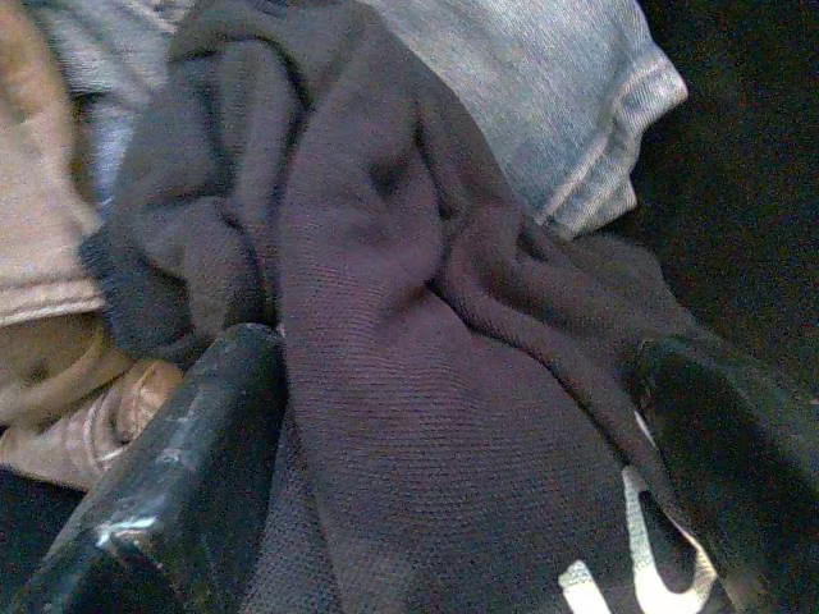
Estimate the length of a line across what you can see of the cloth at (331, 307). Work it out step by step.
Physical span ≈ 14.3 cm
Edges: (109, 307), (680, 307)
Span in the image = 680 - 109 = 571 px
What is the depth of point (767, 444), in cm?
6.8
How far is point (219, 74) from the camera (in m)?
0.114
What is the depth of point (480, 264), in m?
0.117
